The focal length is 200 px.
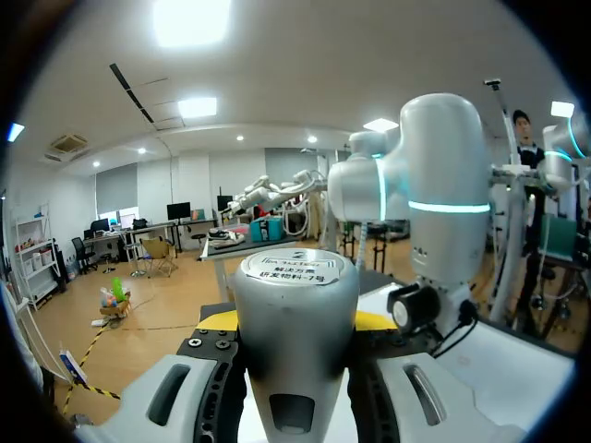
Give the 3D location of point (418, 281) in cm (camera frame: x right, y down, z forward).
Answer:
(14.8, 6.6, 20.7)

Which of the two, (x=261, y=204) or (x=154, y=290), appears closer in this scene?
(x=261, y=204)

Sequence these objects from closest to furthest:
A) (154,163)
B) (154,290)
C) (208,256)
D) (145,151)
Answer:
(208,256) → (154,290) → (145,151) → (154,163)

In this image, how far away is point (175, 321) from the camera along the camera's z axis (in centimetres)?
153.3

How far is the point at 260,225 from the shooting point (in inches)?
57.84

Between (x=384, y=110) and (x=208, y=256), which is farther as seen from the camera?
(x=384, y=110)

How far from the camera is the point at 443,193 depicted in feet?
0.446

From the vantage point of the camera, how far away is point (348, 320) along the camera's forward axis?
0.229ft

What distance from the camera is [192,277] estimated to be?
2703 mm

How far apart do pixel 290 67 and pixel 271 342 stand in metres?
2.586

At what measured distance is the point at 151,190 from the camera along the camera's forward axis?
3.824 meters

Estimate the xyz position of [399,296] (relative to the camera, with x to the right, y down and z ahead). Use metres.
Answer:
(0.111, 0.077, 0.191)

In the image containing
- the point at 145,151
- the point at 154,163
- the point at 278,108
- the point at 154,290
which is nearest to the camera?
the point at 154,290

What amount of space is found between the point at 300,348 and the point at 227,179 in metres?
4.997

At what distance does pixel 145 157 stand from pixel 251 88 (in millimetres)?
3431

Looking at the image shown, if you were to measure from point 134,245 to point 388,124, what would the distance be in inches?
233.22

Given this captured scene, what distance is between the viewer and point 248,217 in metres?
4.669

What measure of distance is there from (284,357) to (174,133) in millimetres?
4019

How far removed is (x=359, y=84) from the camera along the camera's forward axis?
6.949 feet

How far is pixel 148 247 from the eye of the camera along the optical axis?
2484 millimetres

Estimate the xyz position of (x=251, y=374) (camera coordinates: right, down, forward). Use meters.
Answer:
(-0.024, 0.071, 0.074)

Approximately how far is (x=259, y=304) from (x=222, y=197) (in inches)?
181.58

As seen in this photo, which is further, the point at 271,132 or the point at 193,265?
the point at 271,132
